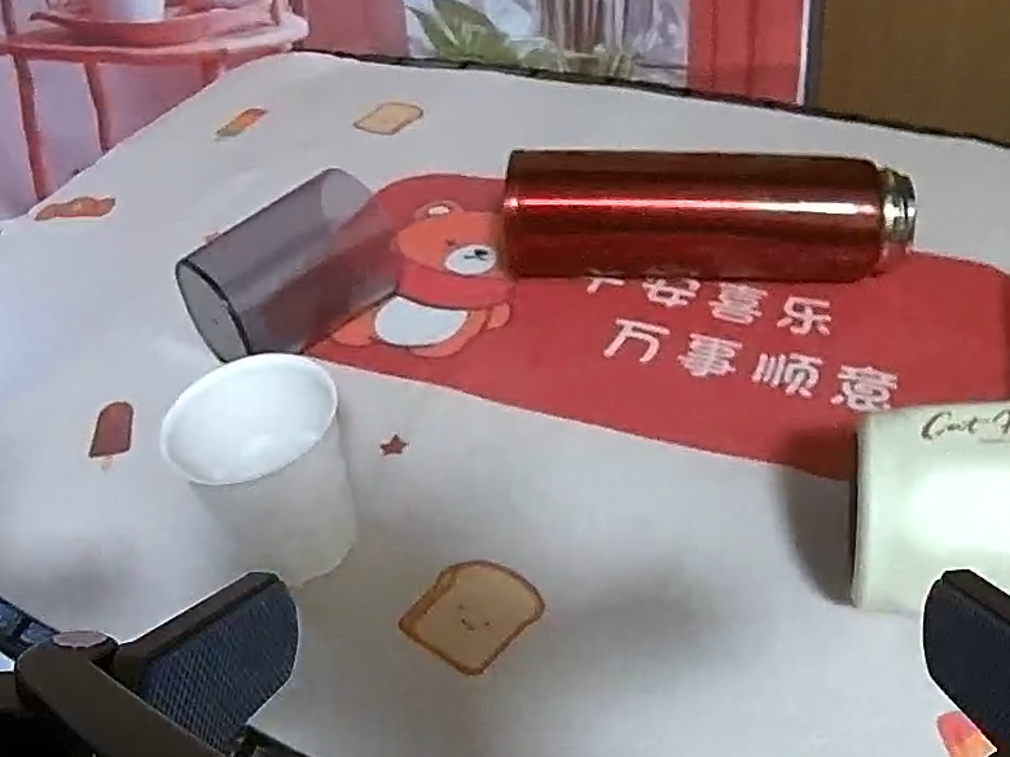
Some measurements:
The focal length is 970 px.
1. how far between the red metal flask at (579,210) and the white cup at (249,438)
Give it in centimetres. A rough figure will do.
About 19 cm.
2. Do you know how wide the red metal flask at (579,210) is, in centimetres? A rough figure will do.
Maybe 6 cm.
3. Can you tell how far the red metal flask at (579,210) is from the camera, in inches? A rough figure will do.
Somewhere near 18 in.
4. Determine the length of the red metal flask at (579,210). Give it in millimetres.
I'd put the red metal flask at (579,210) at 199 mm.
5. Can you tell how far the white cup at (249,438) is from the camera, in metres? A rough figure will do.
It's roughly 0.35 m from the lens.
